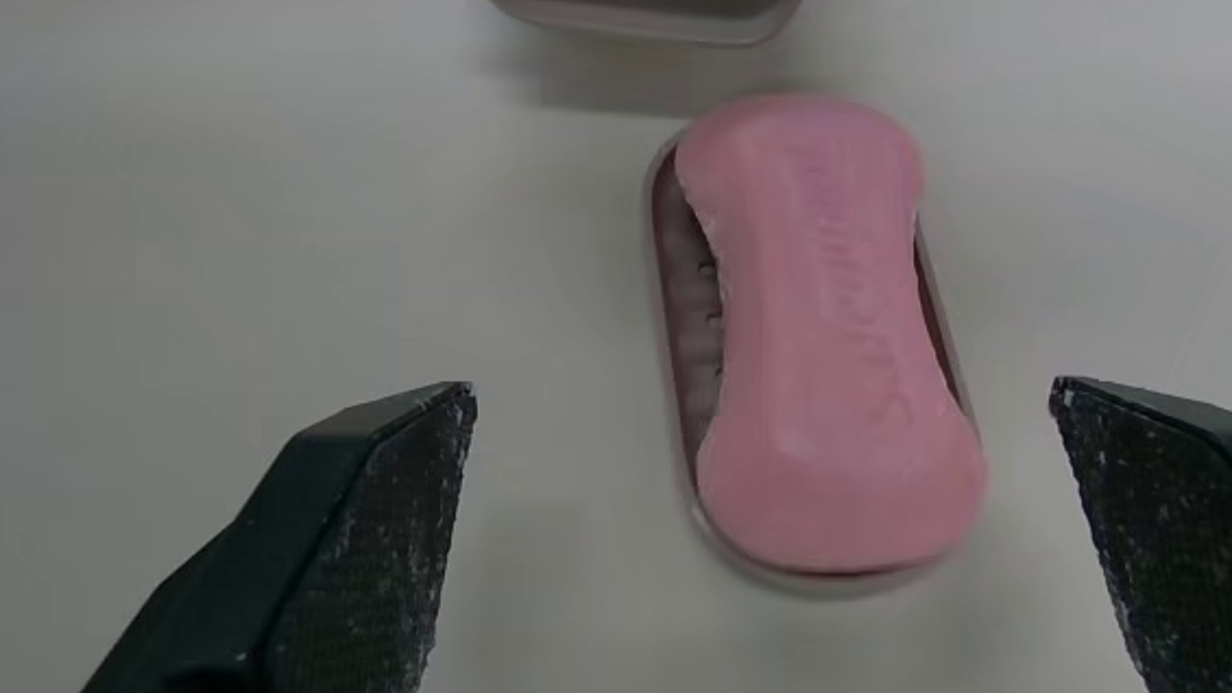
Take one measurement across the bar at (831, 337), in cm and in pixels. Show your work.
Physical size ≈ 9.3 cm
Edges: (815, 99), (848, 575)
Size in pixels = √((848 − 815)² + (575 − 99)²) = 477 px
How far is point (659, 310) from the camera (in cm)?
17.9
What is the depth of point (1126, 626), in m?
0.088
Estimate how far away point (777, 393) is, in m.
0.143
